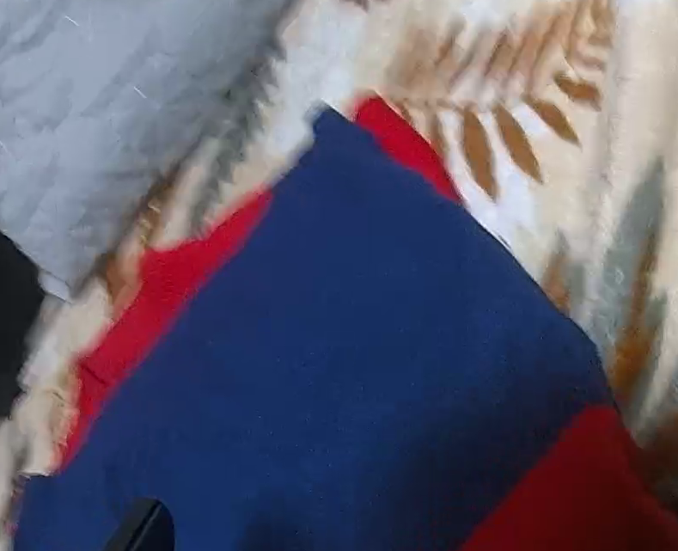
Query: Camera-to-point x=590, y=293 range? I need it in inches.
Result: It's roughly 5.0 inches from the lens.
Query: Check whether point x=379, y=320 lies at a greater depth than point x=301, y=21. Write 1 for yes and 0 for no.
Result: 0
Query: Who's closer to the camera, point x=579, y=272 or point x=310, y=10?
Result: Point x=579, y=272 is the nearer one.
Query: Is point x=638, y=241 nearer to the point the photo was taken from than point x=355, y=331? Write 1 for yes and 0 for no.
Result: 1
